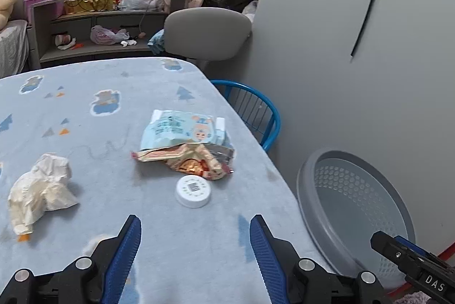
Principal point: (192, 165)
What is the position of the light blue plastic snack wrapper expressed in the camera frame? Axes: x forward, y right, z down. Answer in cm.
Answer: [28.1, -3.4, -5.4]
